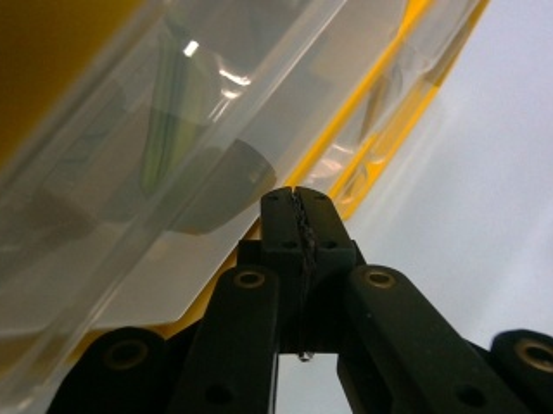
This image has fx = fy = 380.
The depth of the surface at 413,209 exceeds that of the surface at 356,354 by 9.6 inches.
In the real scene, the surface at 394,301 and the surface at 533,245 are separated by 11.8 inches, point to point.
Seen from the camera, the surface at 401,321 lies at a depth of 2.5 inches.
In the comparison between the surface at 362,311 and the surface at 533,245, the closer to the camera is the surface at 362,311.
Comparing the surface at 484,61 and the surface at 394,301, the smaller distance from the camera belongs to the surface at 394,301.
